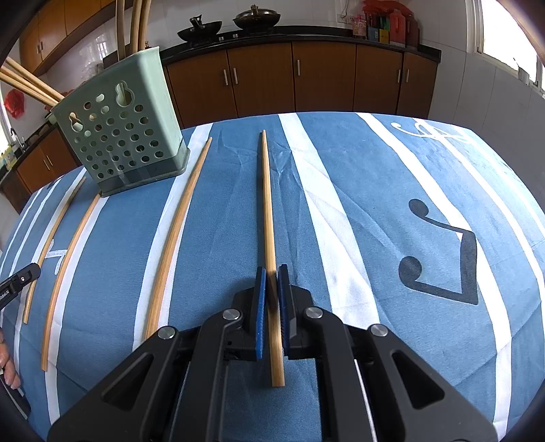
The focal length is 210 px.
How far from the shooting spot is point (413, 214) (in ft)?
0.501

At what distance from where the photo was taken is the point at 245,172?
0.666 feet

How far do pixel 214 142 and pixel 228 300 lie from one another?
20.4 centimetres

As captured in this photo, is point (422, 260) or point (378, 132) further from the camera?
point (378, 132)

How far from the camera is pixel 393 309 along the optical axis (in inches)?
4.16

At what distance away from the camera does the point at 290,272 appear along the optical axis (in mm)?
131

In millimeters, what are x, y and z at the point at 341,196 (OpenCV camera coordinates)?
(59, -21, 172)

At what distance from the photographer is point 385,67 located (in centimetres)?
96.5

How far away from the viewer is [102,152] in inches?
6.51

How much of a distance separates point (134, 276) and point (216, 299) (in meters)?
0.074

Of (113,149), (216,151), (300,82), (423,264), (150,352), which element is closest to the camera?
(150,352)

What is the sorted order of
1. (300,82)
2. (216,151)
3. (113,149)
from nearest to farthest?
(113,149)
(216,151)
(300,82)

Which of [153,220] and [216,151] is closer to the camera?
[153,220]

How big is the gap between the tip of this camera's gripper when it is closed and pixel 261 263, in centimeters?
1.4

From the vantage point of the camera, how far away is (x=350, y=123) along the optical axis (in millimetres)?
269

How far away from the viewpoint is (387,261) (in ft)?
0.419

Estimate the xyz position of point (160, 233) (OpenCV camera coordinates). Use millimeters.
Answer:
(-95, 11, 161)

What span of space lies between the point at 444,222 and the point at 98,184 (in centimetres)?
38.2

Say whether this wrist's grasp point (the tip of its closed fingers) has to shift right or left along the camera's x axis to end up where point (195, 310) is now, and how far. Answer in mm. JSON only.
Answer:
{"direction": "left", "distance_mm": 49}

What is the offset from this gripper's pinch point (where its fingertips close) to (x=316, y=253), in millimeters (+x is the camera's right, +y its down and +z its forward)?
(28, -14, 9)

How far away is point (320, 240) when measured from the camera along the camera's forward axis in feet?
0.477

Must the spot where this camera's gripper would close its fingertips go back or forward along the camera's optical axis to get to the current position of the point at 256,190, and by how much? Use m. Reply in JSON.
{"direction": "forward", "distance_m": 0.055}

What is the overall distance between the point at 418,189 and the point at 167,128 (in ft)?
0.847

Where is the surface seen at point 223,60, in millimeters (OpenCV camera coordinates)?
(-277, -922, 927)

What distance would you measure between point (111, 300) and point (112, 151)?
153 mm

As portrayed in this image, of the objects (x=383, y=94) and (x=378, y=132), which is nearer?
(x=378, y=132)

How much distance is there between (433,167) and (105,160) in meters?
0.387
